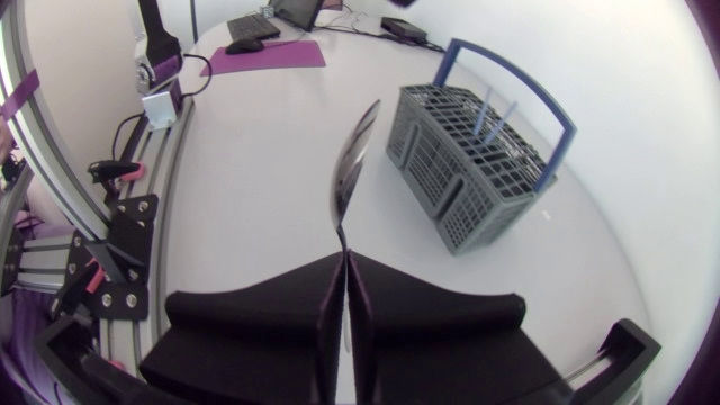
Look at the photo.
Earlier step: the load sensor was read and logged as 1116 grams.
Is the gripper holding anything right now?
Yes, it is holding a shiny metal utensil that looks like a spoon.
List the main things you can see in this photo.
Cutlery basket, metal utensil, keyboard, mouse, purple mat, table
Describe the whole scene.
A black gripper holds a shiny metal utensil over a white table, with a grey plastic basket with a blue handle standing to the right. A keyboard and mouse are at the far end near a purple mat. Metal rails and part of a robot arm are along the left side.
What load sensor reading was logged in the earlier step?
1116 grams
If you measured from the camera, would the spot at (447, 87) or the spot at (461, 140) be closer? Tell me briefly.
Closer: the spot at (461, 140)
Are the camera and the spot at (309, 216) less than 48 cm apart? (yes/no)
Yes.
Which of the spot at (424, 17) or the basket located at (473, 173) is the shorter distance from the camera? Tell me briefly.
Should be the basket located at (473, 173).
Could you figure out which of the spot at (269, 162) and the spot at (507, 206) is farther away? Tell me briefly.
The spot at (269, 162).
